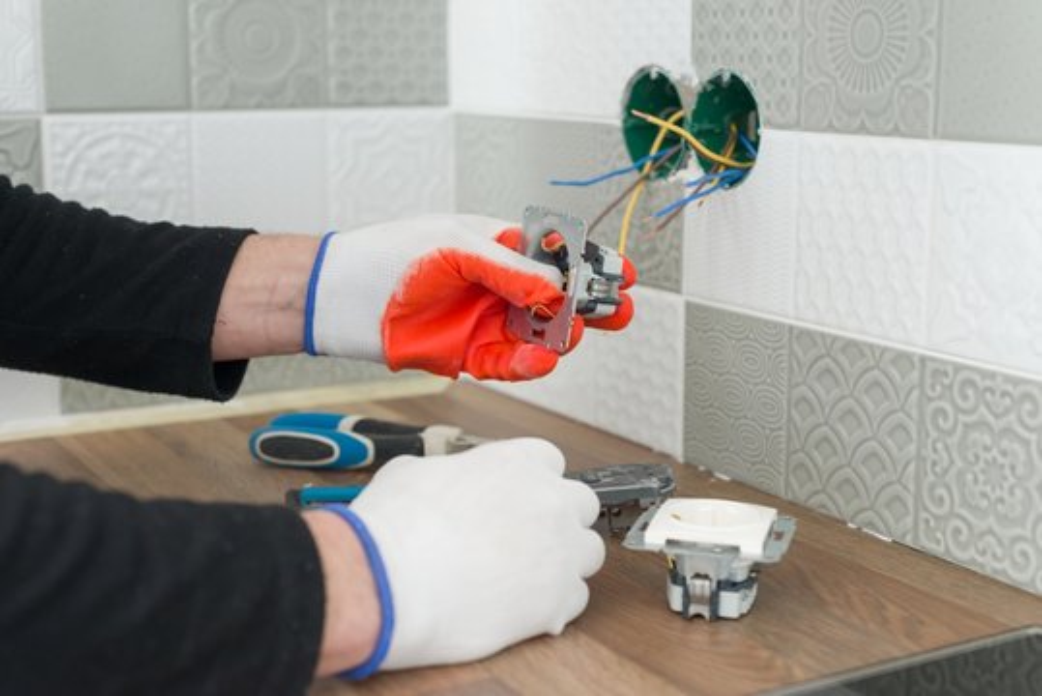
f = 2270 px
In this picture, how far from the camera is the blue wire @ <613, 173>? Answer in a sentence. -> Along the camera's viewing axis, the blue wire @ <613, 173> is 1.42 m out.
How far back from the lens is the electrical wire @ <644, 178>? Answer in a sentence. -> From the lens, the electrical wire @ <644, 178> is about 1.41 m away.
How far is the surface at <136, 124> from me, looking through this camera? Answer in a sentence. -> The photo places the surface at <136, 124> at a depth of 1.53 m.
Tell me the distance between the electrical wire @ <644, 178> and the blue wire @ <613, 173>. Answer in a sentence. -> As the crow flies, the electrical wire @ <644, 178> to the blue wire @ <613, 173> is 0.02 m.
